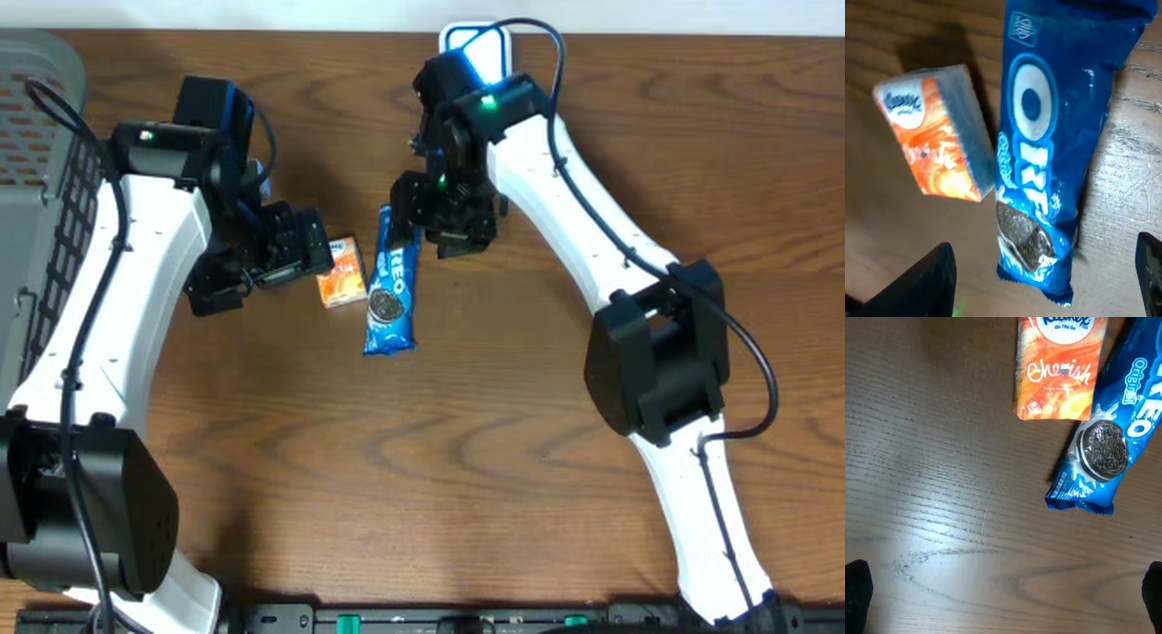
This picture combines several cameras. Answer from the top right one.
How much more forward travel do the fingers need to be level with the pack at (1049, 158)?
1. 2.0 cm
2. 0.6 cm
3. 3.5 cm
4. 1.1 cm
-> 3
